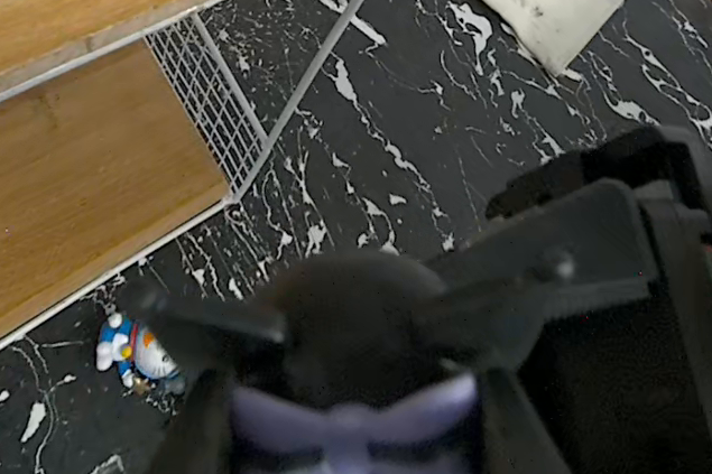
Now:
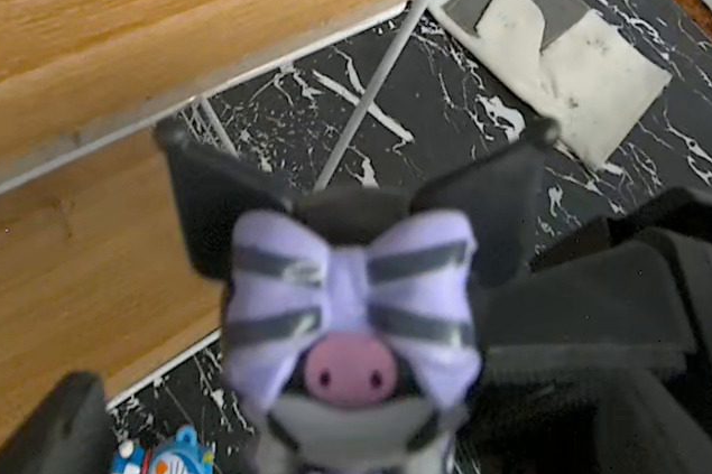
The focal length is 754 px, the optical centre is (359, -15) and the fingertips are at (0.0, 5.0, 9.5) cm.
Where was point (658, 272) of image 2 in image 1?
[627, 210]
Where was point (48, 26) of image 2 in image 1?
out of view
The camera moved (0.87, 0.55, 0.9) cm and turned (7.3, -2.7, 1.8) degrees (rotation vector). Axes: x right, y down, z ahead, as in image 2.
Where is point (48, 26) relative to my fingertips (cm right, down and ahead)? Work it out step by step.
Same point in image 1: out of view, so can't triangulate
Depth by eye ≈ 18.5 cm
Right of the camera = (x − centre x) × depth / focal length = (48 − 359) × 18.5 / 754 = -7.6 cm
Down from the camera = (y − centre y) × depth / focal length = (26 − (-15)) × 18.5 / 754 = 1.0 cm
From the fingertips = (right, down, depth) − fingertips = (-7.6, 1.0, 18.5) − (0.0, 5.0, 9.5) = (-7.6, -4.0, 9.0) cm
Between the fingers? no
